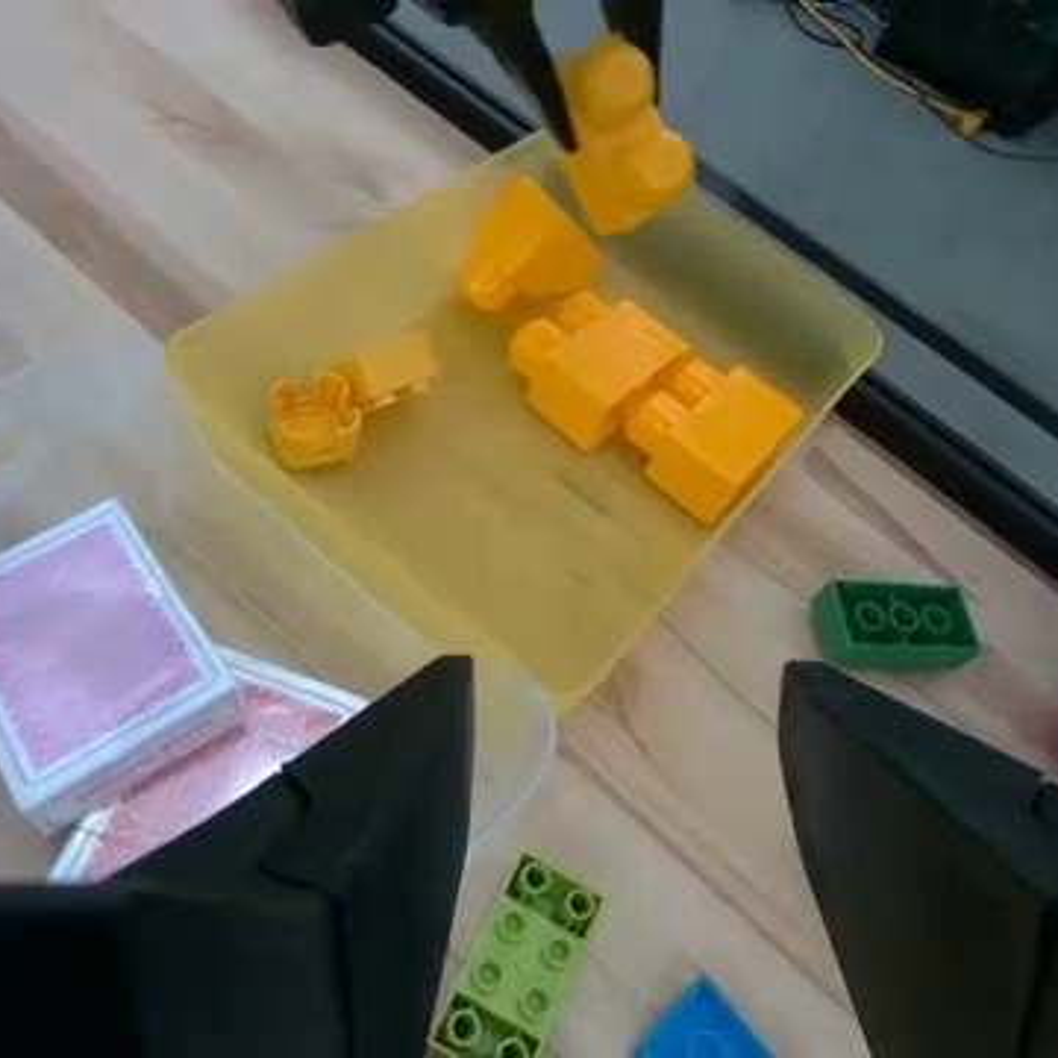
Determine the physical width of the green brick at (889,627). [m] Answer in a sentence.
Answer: The real-world width of the green brick at (889,627) is close to 0.037 m.
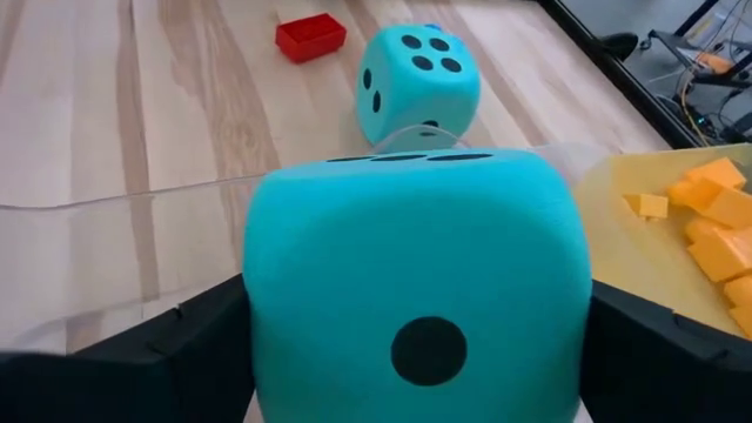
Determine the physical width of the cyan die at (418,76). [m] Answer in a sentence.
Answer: The real-world width of the cyan die at (418,76) is close to 0.103 m.
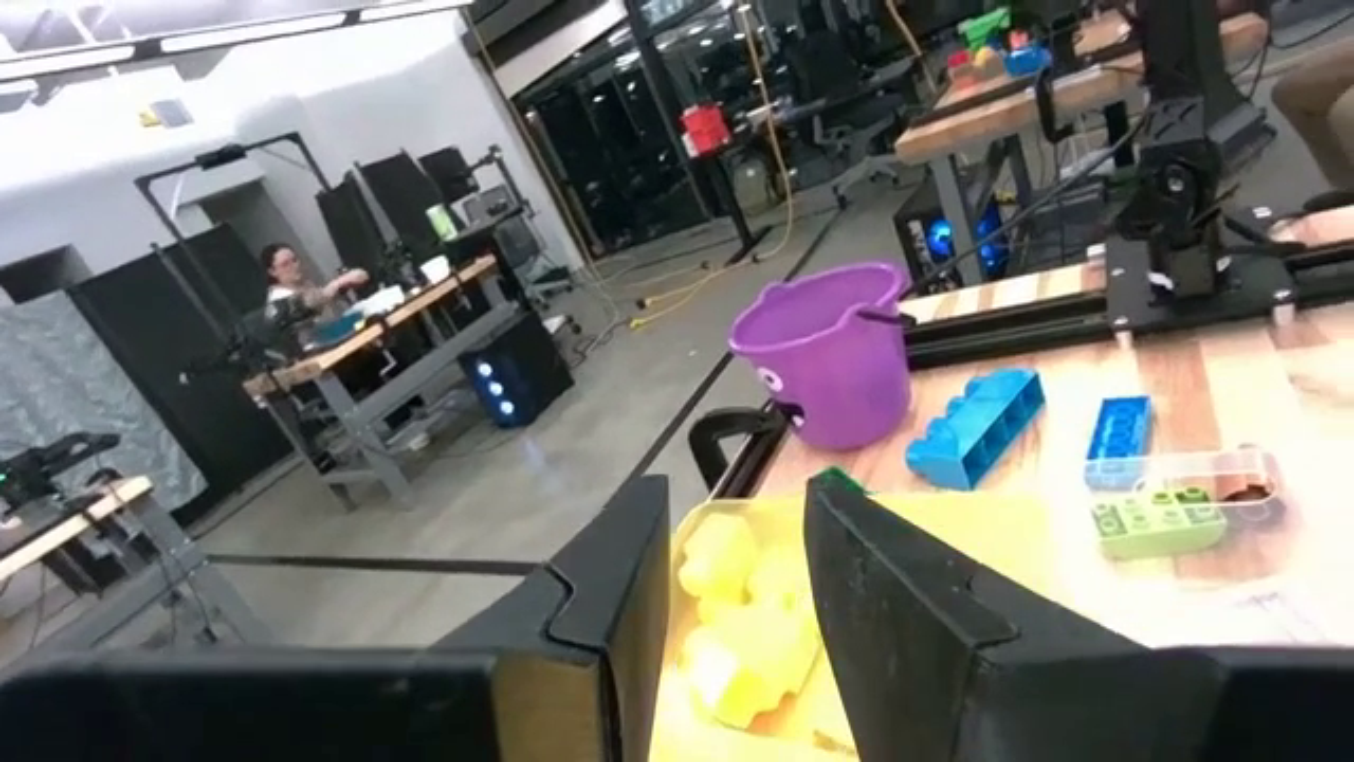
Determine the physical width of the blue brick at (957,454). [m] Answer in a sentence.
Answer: The real-world width of the blue brick at (957,454) is close to 0.060 m.
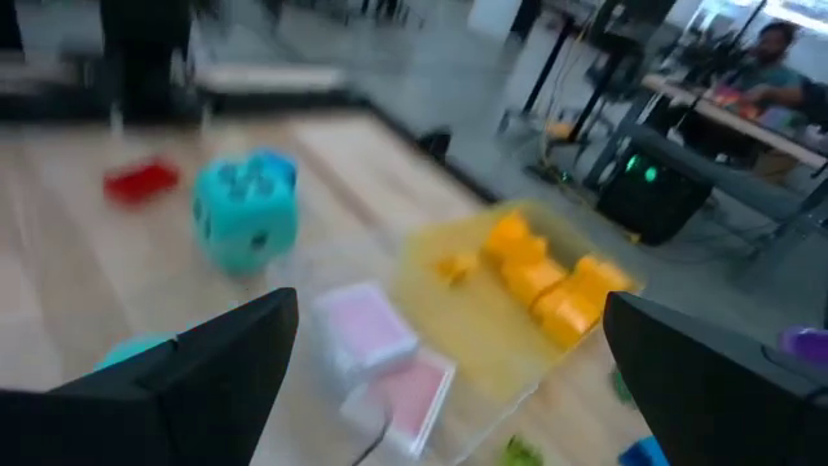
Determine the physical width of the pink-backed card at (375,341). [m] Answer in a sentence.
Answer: The real-world width of the pink-backed card at (375,341) is close to 0.061 m.
